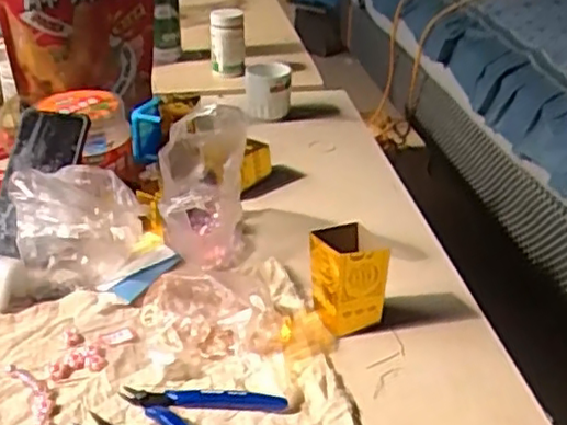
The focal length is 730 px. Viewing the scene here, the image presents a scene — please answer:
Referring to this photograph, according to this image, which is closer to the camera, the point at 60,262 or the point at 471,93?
the point at 60,262

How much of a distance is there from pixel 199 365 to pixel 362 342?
140 millimetres

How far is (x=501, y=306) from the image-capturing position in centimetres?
172.4

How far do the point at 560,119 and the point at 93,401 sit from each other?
39.15 inches

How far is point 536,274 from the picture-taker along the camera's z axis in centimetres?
157.9

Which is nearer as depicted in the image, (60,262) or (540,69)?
(60,262)

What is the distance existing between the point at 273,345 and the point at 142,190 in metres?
0.252

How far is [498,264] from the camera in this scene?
5.913 feet

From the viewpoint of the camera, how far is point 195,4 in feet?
4.564

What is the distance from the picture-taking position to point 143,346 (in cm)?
59.1

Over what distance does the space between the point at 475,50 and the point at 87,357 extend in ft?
4.175

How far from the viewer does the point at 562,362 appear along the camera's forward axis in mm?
1404

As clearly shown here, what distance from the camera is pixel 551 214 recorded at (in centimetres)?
136.2

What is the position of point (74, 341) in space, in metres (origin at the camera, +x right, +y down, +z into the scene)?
(-0.175, 0.108, 0.602)

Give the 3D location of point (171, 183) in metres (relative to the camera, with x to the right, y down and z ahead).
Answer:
(-0.110, -0.028, 0.710)

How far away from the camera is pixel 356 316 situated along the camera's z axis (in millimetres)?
619

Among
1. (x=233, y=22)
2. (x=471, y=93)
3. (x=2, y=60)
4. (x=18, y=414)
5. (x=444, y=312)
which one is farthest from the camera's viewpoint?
(x=471, y=93)

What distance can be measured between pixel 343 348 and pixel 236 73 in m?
0.667

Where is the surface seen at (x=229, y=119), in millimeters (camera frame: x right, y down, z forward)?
(-53, -91, 715)

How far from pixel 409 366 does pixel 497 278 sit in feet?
4.104

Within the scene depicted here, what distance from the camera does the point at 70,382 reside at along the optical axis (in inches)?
22.16

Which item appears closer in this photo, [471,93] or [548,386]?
[548,386]

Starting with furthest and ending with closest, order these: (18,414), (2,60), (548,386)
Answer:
(548,386) > (2,60) > (18,414)
